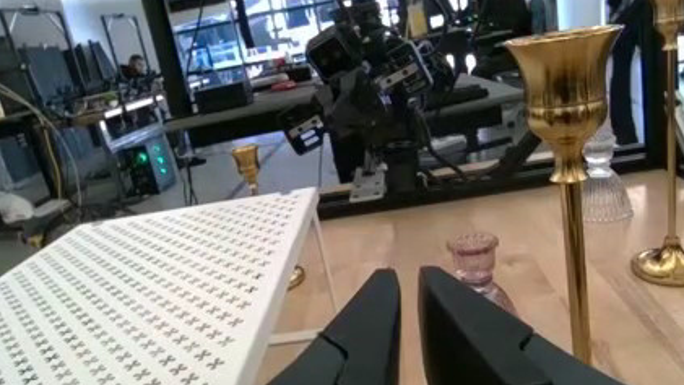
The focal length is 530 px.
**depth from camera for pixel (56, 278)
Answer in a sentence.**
From the lens, pixel (56, 278) is about 13.8 in away.

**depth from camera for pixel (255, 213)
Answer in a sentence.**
From the lens, pixel (255, 213) is about 15.9 in away.

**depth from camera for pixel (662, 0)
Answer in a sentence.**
From the lens, pixel (662, 0) is about 15.7 in away.

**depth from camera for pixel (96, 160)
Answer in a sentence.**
From the lens, pixel (96, 160) is about 188.5 in away.

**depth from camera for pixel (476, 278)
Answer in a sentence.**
From the lens, pixel (476, 278) is about 15.1 in away.

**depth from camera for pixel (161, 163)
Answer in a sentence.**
From the lens, pixel (161, 163) is about 191.6 in away.

